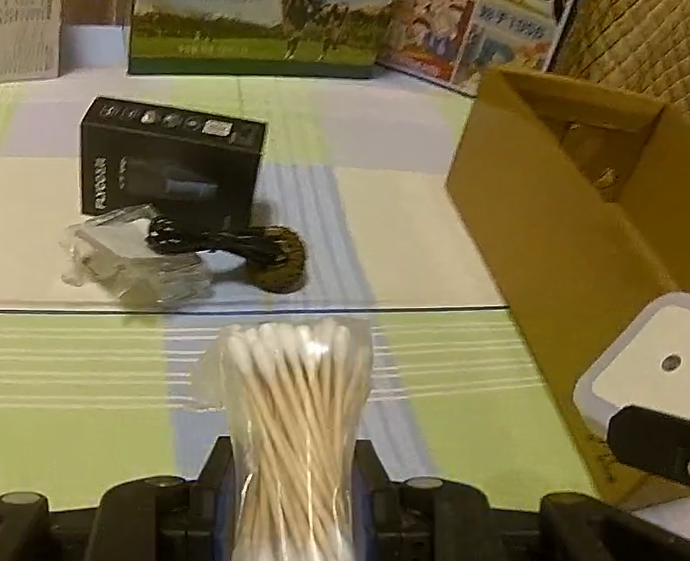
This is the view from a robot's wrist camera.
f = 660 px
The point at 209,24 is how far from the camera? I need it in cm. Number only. 62.0
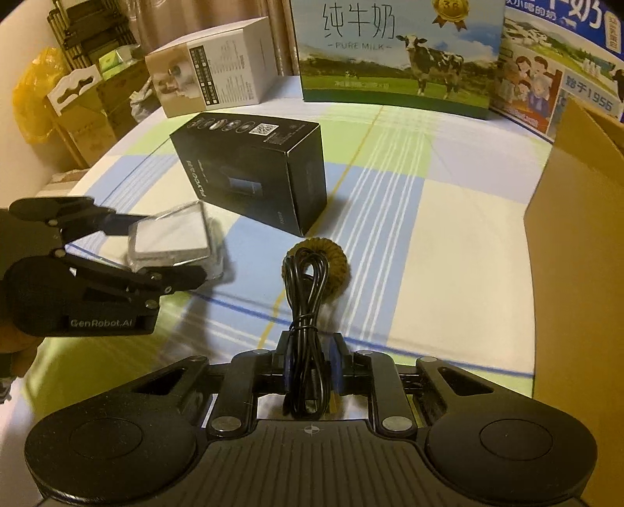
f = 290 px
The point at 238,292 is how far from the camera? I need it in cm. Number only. 20.8
